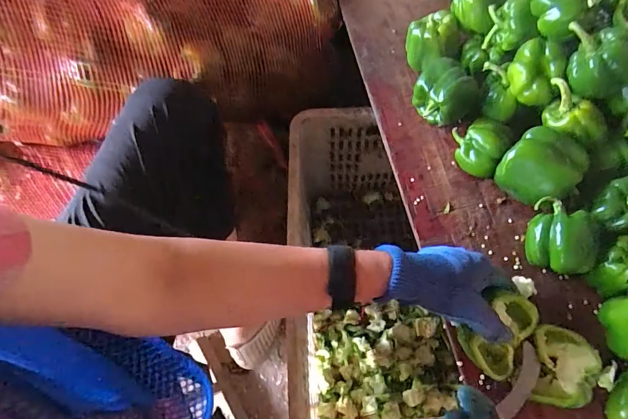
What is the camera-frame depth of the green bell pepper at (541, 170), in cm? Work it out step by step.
Edge pixels: (567, 134), (519, 202)
Physical size parallel to the image plane ≈ 10.7 cm
Size in the image = √((567 - 519)² + (202 - 134)²) = 83 px
Focal length ≈ 400 px
Distance from the camera = focal length × physical size / size in the image = 400 × 10.7 / 83 = 51.6 cm
